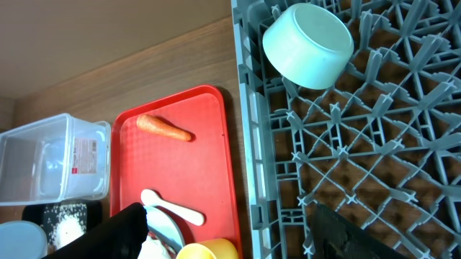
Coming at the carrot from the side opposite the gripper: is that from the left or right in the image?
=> left
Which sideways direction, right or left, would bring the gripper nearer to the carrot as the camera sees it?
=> left
